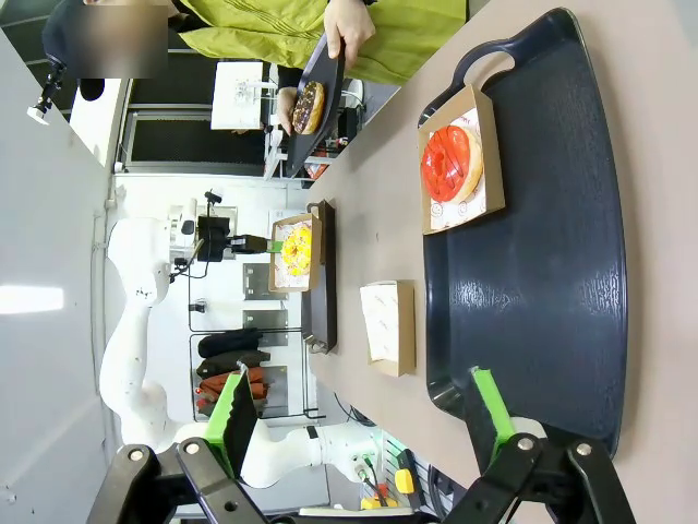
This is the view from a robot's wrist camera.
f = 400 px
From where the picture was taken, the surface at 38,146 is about 198.4 cm away.
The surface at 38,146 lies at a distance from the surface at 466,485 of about 293.8 cm.
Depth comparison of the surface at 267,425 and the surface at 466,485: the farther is the surface at 267,425.
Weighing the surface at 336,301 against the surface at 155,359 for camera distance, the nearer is the surface at 336,301.
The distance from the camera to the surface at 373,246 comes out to 73.5 cm.
